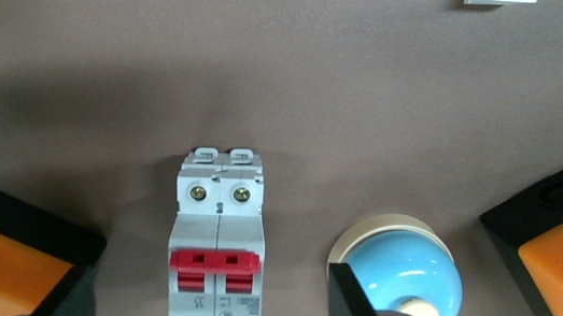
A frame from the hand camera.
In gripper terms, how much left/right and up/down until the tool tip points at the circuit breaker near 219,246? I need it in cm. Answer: 0.4 right, 1.5 up
